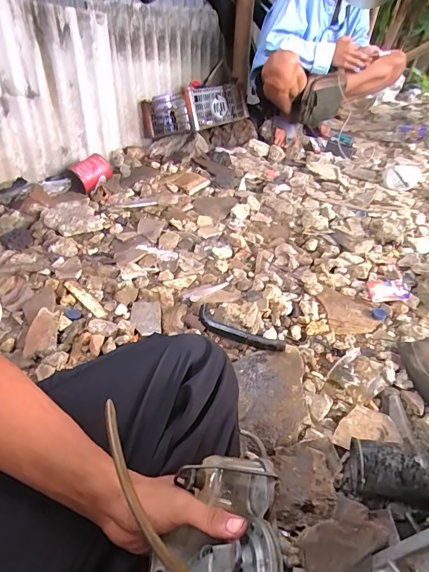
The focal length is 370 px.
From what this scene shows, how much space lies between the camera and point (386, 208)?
1.232 metres

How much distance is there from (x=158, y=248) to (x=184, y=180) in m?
0.376

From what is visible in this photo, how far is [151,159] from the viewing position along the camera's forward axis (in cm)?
140.0

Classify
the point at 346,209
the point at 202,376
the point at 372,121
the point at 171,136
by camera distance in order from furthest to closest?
the point at 372,121, the point at 171,136, the point at 346,209, the point at 202,376

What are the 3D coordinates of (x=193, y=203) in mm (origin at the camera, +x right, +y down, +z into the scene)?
(-72, -278, 1227)

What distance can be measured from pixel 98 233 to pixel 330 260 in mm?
664

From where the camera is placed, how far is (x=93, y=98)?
1.244 metres

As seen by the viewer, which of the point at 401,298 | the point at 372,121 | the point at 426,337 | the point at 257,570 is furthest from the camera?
the point at 372,121

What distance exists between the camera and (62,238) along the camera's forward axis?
3.323 feet

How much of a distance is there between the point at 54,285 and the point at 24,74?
64.3 cm

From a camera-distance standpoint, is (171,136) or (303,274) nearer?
(303,274)

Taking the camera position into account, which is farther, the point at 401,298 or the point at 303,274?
the point at 303,274

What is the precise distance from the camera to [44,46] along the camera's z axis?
1063 millimetres

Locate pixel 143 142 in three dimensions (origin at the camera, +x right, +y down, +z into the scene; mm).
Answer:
(-295, -598, 1527)

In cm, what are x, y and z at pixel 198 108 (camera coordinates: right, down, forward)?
(-6.0, -67.1, 138.1)

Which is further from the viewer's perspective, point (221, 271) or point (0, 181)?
point (0, 181)

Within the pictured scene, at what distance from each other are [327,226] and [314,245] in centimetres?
11.7

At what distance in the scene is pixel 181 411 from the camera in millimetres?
413

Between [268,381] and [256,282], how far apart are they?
0.311 m

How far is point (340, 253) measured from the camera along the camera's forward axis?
1.026 m

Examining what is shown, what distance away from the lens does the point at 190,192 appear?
1.263m

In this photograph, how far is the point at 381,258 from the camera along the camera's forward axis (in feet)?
3.406

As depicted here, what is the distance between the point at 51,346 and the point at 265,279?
20.78 inches
